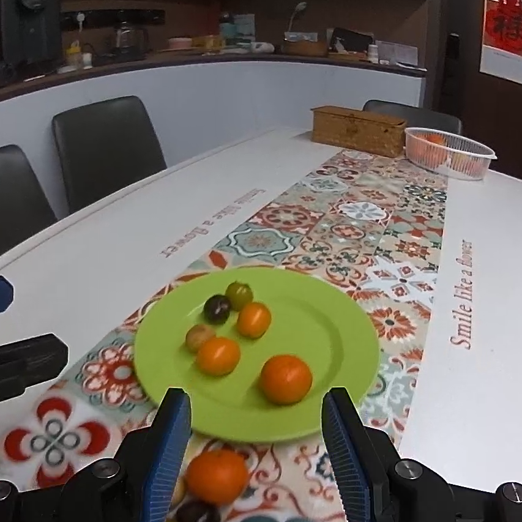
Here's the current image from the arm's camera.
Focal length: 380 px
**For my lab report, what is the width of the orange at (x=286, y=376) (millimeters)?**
41

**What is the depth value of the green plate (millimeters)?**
374

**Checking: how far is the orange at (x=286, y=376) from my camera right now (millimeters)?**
280

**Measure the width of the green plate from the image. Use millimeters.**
215

